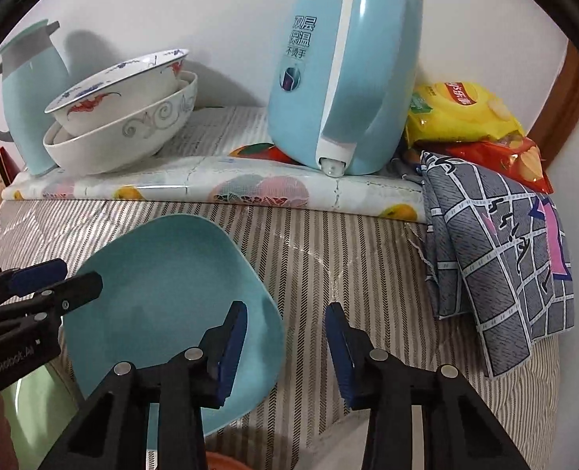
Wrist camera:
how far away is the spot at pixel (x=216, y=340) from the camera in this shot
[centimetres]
approximately 8.2 cm
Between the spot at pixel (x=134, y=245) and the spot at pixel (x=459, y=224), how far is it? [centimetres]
approximately 23.9 cm
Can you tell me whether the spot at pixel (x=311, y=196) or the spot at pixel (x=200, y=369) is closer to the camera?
the spot at pixel (x=200, y=369)
